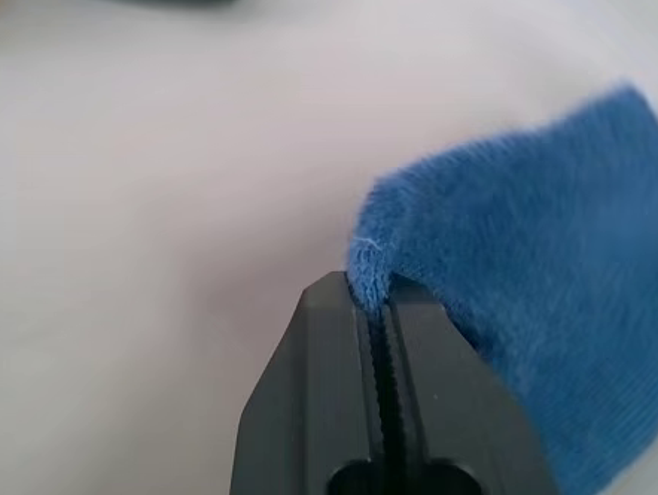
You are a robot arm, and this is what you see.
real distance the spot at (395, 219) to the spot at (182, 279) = 4.2 cm
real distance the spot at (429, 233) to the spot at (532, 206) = 3.6 cm
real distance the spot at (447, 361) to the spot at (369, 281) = 1.9 cm
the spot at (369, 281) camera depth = 8.6 cm
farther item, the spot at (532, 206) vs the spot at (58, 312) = the spot at (532, 206)
